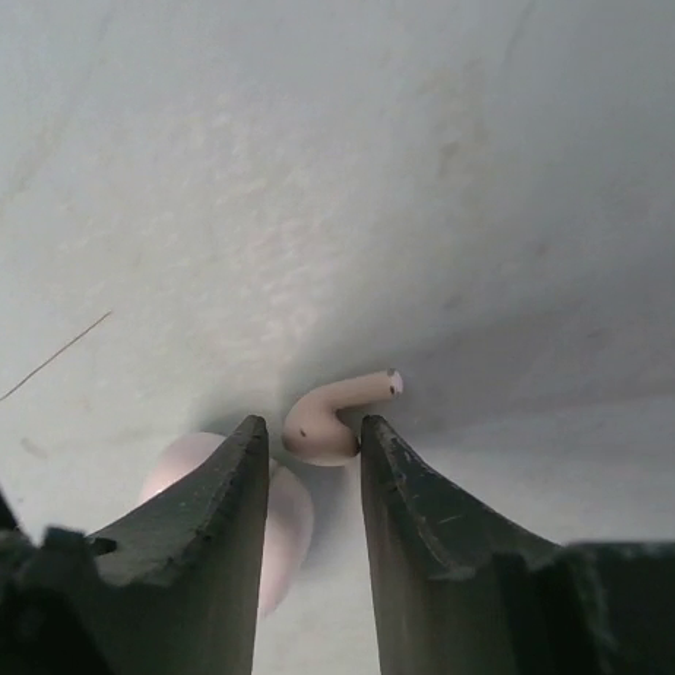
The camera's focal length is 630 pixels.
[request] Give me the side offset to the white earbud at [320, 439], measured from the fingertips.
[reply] Best guess: 0.2 cm to the right.
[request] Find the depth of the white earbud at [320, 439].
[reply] Maybe 15.3 cm.
